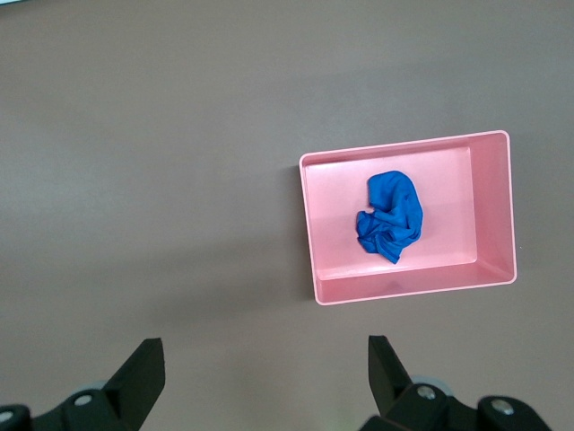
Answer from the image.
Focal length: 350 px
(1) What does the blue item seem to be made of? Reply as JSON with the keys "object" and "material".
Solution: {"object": "blue item", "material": "fabric"}
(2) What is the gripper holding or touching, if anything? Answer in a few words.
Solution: Nothing, it's empty.
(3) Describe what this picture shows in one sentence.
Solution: A crumpled blue cloth lies in a pink rectangular bin on a plain grey surface, with two black gripper fingers showing at the bottom edge.
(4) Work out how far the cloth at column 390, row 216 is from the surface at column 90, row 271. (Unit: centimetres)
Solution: 56.8 cm
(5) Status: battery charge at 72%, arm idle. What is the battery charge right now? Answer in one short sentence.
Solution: The battery charge is at 72%.
